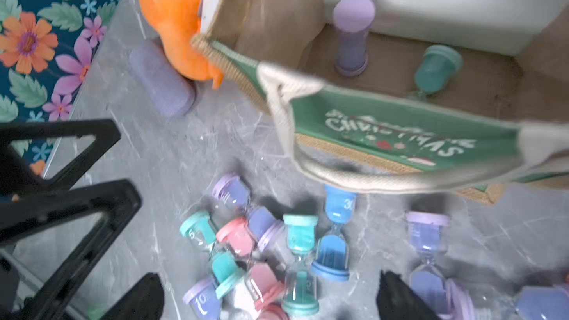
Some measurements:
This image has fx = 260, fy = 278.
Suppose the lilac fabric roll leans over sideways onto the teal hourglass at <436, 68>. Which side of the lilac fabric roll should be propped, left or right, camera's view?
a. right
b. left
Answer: a.
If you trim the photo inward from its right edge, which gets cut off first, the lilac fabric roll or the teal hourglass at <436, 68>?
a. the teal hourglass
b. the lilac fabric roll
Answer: a.
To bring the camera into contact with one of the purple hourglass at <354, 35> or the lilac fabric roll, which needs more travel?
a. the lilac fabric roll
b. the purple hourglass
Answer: a.
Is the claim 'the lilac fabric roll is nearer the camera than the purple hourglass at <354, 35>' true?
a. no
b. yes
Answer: a.
